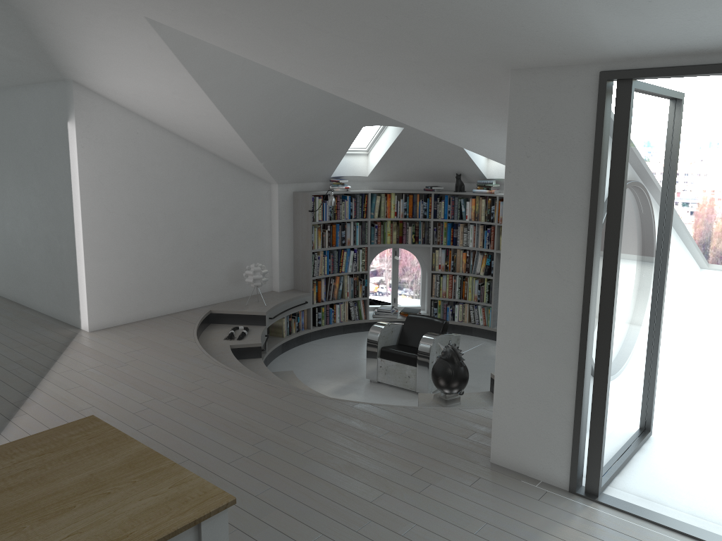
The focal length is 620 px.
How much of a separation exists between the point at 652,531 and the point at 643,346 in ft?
32.2

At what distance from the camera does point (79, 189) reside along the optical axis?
6419mm

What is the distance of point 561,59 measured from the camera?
11.0 feet

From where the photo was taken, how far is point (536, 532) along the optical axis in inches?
130

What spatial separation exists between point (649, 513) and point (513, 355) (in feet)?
3.65

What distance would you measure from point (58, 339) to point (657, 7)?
6.06m

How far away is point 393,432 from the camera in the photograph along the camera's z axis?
175 inches

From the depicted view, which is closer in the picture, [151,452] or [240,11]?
[151,452]

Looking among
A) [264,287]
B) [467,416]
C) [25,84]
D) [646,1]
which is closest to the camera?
[646,1]

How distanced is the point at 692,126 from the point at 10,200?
18164 millimetres

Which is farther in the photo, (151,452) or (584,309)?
(584,309)

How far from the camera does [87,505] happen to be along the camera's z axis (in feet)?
6.93

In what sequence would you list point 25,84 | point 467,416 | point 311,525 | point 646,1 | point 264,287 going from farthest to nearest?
1. point 264,287
2. point 25,84
3. point 467,416
4. point 311,525
5. point 646,1

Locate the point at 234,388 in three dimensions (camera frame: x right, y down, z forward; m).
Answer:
(-1.05, 1.14, 5.19)

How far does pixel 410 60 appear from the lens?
3850mm

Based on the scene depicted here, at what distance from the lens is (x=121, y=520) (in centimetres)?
203

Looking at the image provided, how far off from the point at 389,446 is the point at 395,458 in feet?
0.55

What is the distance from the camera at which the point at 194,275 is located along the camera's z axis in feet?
25.0

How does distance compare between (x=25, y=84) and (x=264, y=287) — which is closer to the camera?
(x=25, y=84)

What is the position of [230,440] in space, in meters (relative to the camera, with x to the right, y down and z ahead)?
(-0.90, 1.29, 4.28)

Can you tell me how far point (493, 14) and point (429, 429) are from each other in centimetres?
282

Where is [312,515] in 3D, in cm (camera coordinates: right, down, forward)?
(-26, 145, 343)

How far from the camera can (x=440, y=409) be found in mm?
4823
